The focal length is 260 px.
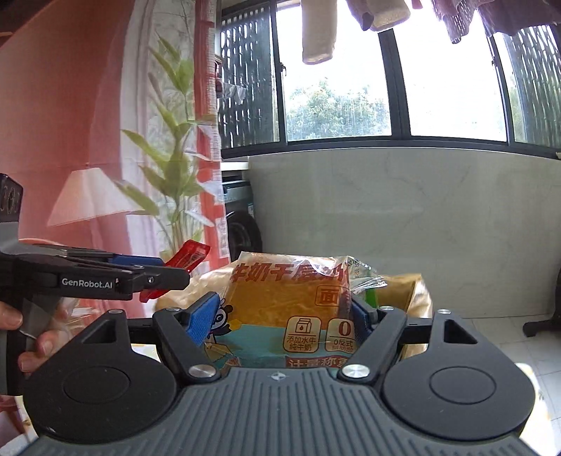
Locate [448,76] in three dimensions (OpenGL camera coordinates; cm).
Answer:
(99.6, 91.8, -109.2)

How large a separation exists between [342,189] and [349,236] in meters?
0.268

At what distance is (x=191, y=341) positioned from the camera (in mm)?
71

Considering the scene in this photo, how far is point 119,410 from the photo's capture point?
3.8 centimetres

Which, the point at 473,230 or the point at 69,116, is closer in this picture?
the point at 69,116

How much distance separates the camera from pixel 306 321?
0.109m

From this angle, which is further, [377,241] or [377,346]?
[377,241]

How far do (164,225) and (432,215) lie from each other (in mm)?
1249

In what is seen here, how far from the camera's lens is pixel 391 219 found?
131.2 centimetres

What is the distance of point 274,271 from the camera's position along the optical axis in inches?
5.16

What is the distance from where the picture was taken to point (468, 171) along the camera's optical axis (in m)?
1.075

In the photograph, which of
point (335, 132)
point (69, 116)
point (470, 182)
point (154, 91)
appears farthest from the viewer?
point (335, 132)

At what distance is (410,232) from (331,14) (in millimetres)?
1174

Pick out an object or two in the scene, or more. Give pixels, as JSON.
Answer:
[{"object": "red packet", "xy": [188, 258]}]

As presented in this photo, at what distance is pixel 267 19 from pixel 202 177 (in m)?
1.467

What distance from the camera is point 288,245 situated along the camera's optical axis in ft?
5.215

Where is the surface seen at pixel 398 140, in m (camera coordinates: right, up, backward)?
(0.674, 0.520, -1.306)

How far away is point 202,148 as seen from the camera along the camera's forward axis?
800mm
